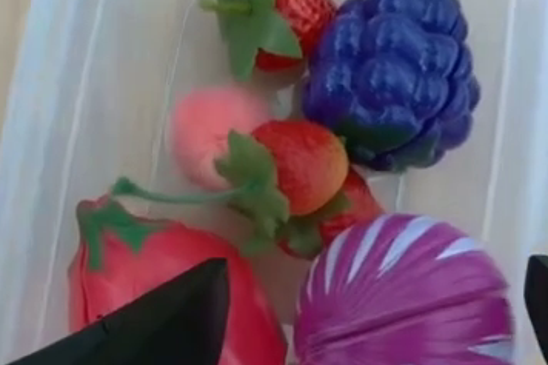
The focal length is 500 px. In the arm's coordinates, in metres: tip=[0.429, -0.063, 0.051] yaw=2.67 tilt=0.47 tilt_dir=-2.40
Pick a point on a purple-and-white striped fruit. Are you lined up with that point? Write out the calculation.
Purple-and-white striped fruit: pixel (404, 318)
Spot straight below the gripper: (376, 278)
Gap right in the picture ≈ 0.004 m
Gap up in the picture ≈ -0.007 m
Picture right, in the arm's axes = (cos(yaw), sin(yaw)) = (cos(2.67), sin(2.67)) = (-0.891, 0.454)
Picture up, in the arm's axes = (-sin(yaw), cos(yaw)) = (-0.454, -0.891)
Move = gap right * picture right + gap up * picture up = 0.004 * (-0.891, 0.454) + (-0.007) * (-0.454, -0.891) = (0.000, 0.008) m
Target = tip + move = (0.429, -0.063) + (0.000, 0.008) = (0.429, -0.055) m
Length of the move = sqrt(0.000^2 + 0.008^2) = 0.008 m
Lined up (within 0.02 m)? 0.008 < 0.02, so yes
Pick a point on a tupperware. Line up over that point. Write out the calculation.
Tupperware: pixel (122, 48)
Spot straight below the gripper: (376, 278)
Gap right in the picture ≈ -0.067 m
Gap up in the picture ≈ 0.067 m
Picture right, in the arm's axes = (cos(yaw), sin(yaw)) = (cos(2.67), sin(2.67)) = (-0.891, 0.454)
Picture up, in the arm's axes = (-sin(yaw), cos(yaw)) = (-0.454, -0.891)
Move = gap right * picture right + gap up * picture up = -0.067 * (-0.891, 0.454) + 0.067 * (-0.454, -0.891) = (0.029, -0.090) m
Target = tip + move = (0.429, -0.063) + (0.029, -0.090) = (0.458, -0.153) m
Length of the move = sqrt(0.029^2 + (-0.090)^2) = 0.095 m
Lined up before moving (within 0.02 m)? 0.095 >= 0.02, so no
